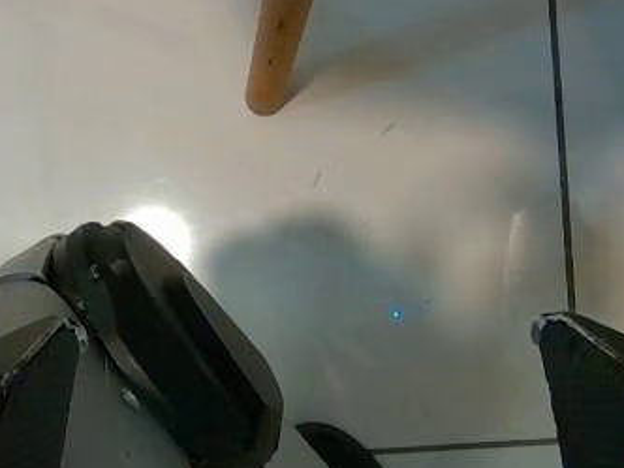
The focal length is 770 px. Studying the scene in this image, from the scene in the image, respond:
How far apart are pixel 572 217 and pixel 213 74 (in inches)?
9.94

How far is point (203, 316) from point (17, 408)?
108mm

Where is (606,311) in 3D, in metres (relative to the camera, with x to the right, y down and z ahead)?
(0.191, 0.051, 0.512)

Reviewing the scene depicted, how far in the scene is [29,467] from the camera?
0.09 metres

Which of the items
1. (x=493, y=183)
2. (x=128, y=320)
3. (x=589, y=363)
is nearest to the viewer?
(x=589, y=363)

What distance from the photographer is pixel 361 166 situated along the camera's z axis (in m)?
0.51

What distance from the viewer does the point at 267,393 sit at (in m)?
0.21

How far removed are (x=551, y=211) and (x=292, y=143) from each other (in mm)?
174

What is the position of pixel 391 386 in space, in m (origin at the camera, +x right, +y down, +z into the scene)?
(0.052, 0.102, 0.512)

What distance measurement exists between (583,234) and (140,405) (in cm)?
39.3

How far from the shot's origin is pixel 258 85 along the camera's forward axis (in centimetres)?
47.0

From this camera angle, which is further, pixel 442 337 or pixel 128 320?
pixel 442 337

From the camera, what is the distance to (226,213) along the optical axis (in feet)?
1.66

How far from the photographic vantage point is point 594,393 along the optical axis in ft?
0.32

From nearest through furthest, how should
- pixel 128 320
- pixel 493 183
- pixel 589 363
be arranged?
pixel 589 363 < pixel 128 320 < pixel 493 183

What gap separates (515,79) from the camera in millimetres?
507

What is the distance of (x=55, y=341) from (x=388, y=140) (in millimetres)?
422

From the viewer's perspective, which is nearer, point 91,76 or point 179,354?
point 179,354

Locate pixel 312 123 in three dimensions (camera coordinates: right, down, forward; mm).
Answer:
(0, -72, 508)

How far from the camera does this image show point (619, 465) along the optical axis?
0.301 feet

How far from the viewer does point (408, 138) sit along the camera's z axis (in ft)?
1.67

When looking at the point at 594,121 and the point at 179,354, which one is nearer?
the point at 179,354

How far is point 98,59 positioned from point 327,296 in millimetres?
220
